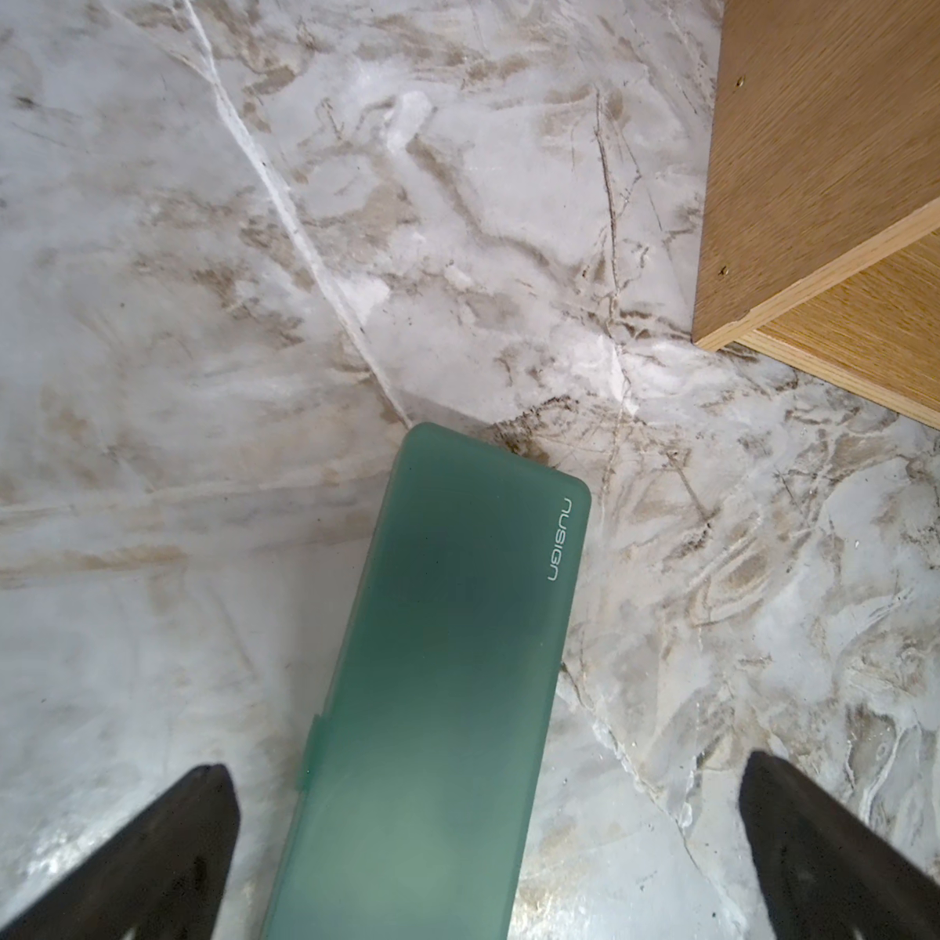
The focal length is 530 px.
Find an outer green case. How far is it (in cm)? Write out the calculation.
Location: (428, 732)
Edges: (333, 678), (546, 728)
Size in pixels = √((546 − 333)² + (728 − 678)²) = 219 px
Physical size ≈ 6.7 cm
Depth = focal length × physical size / size in pixels = 530 × 6.7 / 219 = 16.2 cm
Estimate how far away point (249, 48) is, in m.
0.190
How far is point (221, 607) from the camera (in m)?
0.164
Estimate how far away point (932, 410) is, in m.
0.260
